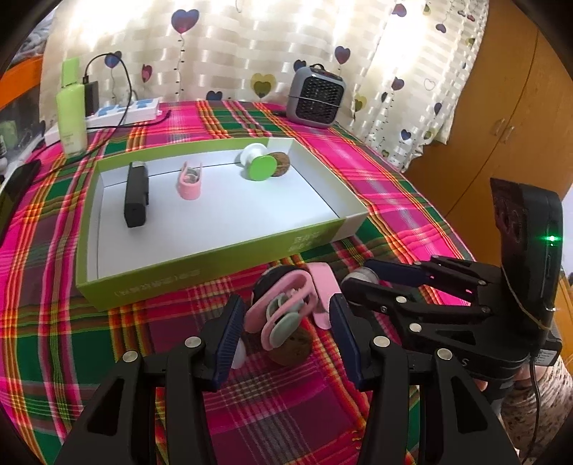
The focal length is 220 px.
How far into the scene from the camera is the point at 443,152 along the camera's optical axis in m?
0.771

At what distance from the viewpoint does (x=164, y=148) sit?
0.611 feet

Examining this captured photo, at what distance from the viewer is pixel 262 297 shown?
0.398 ft

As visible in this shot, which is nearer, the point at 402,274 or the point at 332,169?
the point at 402,274

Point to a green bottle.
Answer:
(72,111)

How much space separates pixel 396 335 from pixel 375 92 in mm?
750

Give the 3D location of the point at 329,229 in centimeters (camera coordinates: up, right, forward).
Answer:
(1.2, 3.6, 17.9)

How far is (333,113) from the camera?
1.343 feet

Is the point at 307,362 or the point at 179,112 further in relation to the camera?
the point at 179,112

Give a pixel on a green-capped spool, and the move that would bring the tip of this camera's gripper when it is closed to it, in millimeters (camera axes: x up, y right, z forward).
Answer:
(260, 168), offset (115, -28, 96)

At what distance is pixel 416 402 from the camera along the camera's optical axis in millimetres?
119

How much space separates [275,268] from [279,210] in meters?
0.096

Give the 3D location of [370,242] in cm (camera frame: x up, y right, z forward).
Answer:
(0.1, 9.0, 22.4)

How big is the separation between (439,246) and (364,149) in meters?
0.276

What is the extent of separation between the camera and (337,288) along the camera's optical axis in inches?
5.86

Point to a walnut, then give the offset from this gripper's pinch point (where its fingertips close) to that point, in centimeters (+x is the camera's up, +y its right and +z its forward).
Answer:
(281,168), offset (12.0, -0.5, 11.2)

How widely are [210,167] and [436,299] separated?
297 mm

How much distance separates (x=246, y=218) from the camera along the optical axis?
7.82 inches

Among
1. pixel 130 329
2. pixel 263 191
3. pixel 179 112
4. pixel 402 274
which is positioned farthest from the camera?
pixel 179 112

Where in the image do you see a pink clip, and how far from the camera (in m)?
(190, 181), 0.193 m

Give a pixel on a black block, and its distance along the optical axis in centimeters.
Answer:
(136, 195), 14.5 centimeters

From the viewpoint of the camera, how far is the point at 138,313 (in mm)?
117

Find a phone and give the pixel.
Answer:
[14, 193]
